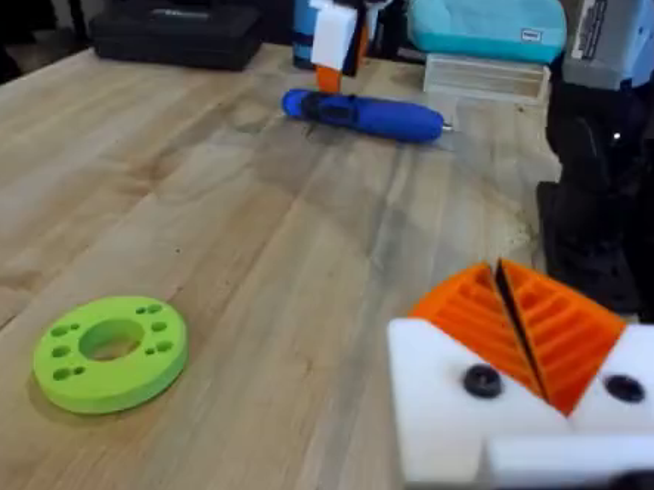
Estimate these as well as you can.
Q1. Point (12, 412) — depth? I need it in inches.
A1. 12.9

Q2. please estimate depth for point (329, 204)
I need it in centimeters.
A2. 53.5

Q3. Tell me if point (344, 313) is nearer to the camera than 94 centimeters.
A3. yes

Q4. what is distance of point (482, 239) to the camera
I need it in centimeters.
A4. 49.5

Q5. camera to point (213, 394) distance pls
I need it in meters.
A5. 0.342

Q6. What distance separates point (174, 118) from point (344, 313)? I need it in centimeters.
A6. 40.2

